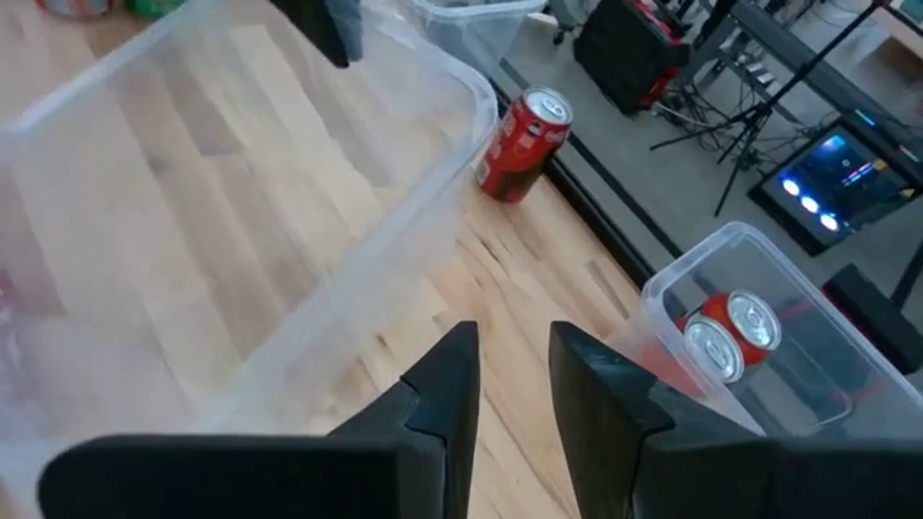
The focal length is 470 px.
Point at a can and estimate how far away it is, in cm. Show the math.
Location: (534, 130)
Edges: (489, 195), (558, 92)
Size in the image = sqrt((558 - 489)^2 + (195 - 92)^2) = 124 px
True size: about 12.9 cm
Depth = focal length * true size / size in the image = 470 * 12.9 / 124 = 48.9 cm
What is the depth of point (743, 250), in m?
0.421
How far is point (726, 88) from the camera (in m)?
2.844
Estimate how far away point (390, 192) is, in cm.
49.3
